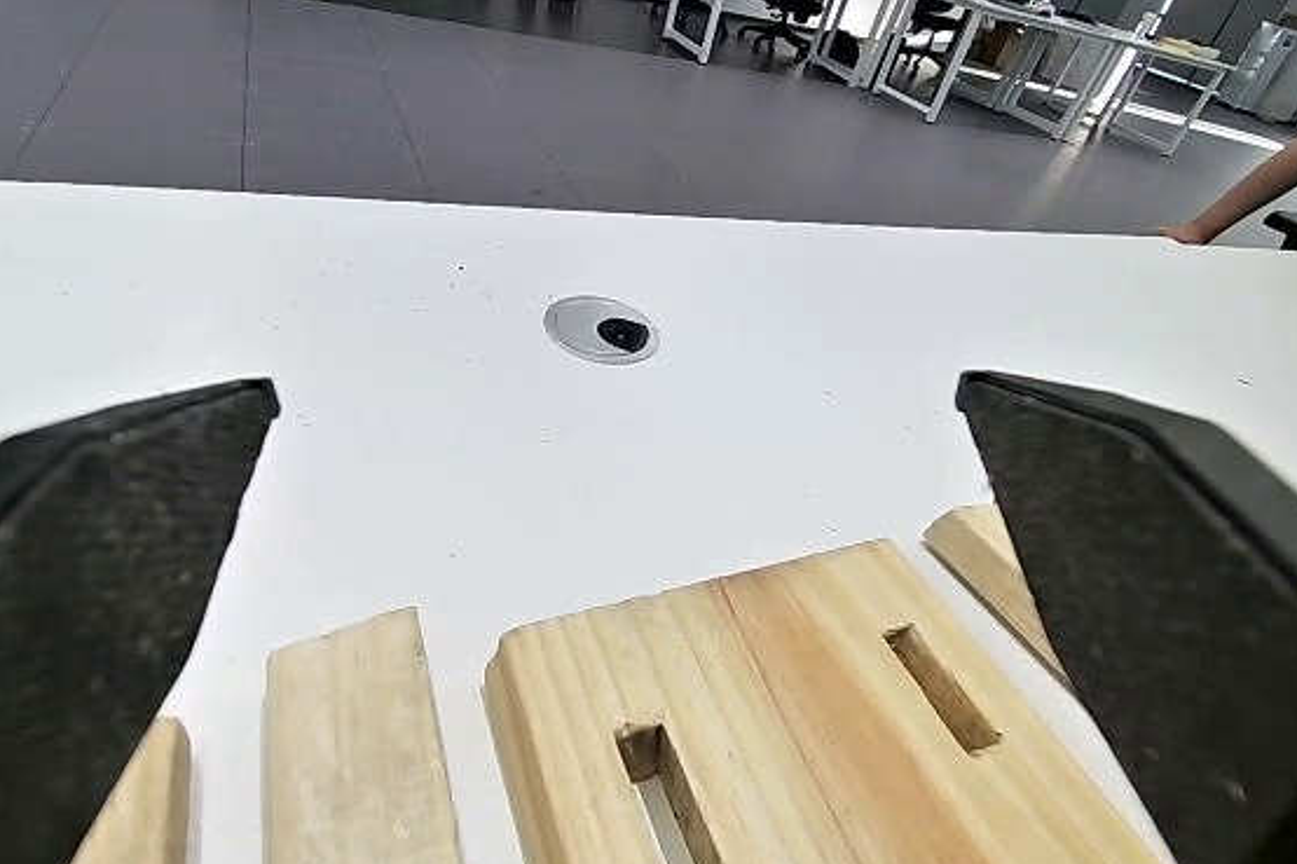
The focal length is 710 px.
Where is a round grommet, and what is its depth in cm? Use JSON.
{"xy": [595, 328], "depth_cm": 36.5}
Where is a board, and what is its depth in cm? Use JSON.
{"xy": [361, 830], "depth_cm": 14.4}
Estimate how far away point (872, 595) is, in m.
0.221
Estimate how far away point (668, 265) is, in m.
0.447
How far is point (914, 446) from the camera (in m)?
0.348
